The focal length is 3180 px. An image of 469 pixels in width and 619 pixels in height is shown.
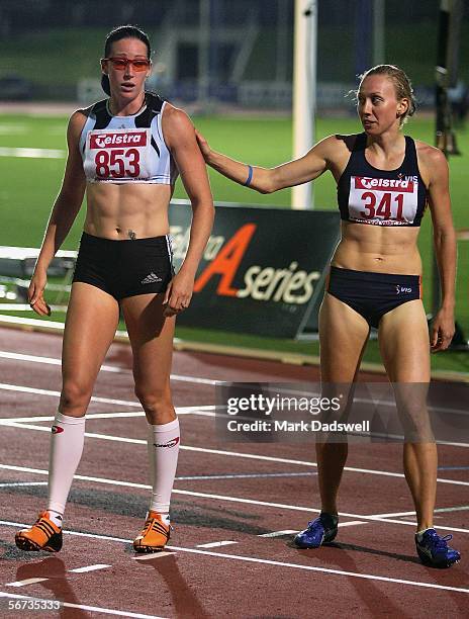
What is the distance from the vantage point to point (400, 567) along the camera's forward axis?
14.7 meters

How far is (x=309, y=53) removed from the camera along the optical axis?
33.3 meters

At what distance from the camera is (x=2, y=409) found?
2330cm

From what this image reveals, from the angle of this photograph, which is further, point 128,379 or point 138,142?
point 128,379

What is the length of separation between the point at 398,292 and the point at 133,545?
5.64 feet

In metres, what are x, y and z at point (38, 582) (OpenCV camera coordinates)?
(-0.84, 1.17, 13.68)

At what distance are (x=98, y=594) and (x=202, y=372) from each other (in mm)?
13247

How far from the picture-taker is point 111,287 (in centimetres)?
1484

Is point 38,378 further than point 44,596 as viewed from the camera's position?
Yes

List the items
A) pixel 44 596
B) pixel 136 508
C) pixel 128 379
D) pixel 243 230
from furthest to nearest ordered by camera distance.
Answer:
pixel 243 230 → pixel 128 379 → pixel 136 508 → pixel 44 596

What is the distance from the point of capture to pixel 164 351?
14.9 m

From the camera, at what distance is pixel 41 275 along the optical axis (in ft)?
49.9

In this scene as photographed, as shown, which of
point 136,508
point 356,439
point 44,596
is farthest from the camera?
point 356,439

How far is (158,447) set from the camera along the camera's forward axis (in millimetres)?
15109

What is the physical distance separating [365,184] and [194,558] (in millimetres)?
1920

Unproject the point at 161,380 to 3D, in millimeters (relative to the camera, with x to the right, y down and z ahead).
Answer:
(-345, 336, 14953)

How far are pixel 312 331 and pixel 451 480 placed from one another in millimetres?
10703

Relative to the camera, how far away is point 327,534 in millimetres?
15461

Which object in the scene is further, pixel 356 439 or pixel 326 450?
pixel 356 439

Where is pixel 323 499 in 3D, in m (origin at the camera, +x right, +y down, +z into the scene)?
(0.44, 0.93, 15.61)

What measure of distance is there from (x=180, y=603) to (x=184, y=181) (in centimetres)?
243

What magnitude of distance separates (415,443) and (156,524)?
4.22ft

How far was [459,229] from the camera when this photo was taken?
50.2 metres
